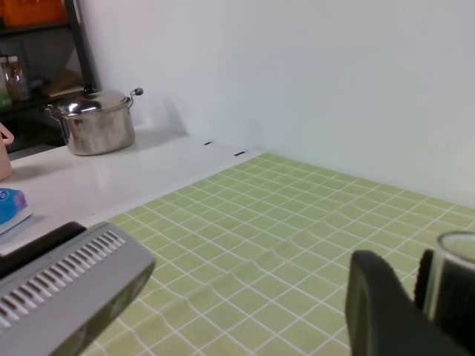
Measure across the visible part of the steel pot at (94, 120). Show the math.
True size ≈ 17.5 cm
Opposite edges: (94, 93), (98, 154)
Size in the image = √((98 − 94)² + (154 − 93)²) = 61 px
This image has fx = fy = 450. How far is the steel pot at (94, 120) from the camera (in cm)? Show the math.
Distance = focal length × true size ÷ size in the image = 450 × 17.5 ÷ 61 = 129.1 cm
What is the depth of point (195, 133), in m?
1.34
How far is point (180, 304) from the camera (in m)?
0.60
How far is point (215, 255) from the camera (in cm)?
69.9
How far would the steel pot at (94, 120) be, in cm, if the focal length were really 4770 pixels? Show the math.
Distance = focal length × true size ÷ size in the image = 4770 × 17.5 ÷ 61 = 1368.4 cm
